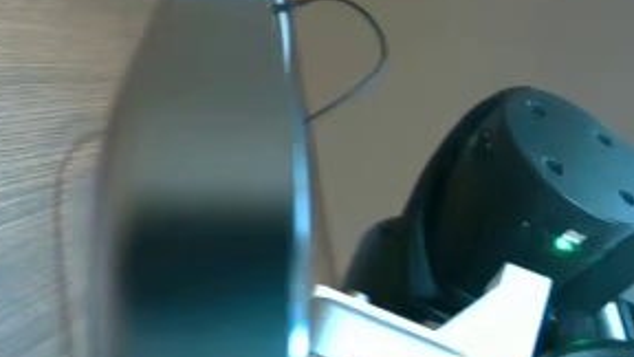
What depth would a depth sensor at the camera report for the spot at (458, 146), in cm?
24.7 centimetres.
What depth would a depth sensor at the camera report for the spot at (505, 1), in cm?
97.2 centimetres.
What depth would a depth sensor at the camera report for the spot at (56, 89), in cm?
38.9 centimetres.
What depth would a depth sensor at the camera report for the spot at (500, 347), in cm?
16.3 centimetres.
What depth would a depth sensor at the camera report for the spot at (42, 7), in cm?
38.7 centimetres.
What depth would a depth sensor at the camera report for the spot at (333, 142), in cm?
103.4 centimetres.
the depth at the spot at (425, 351), in cm?
16.0 centimetres.
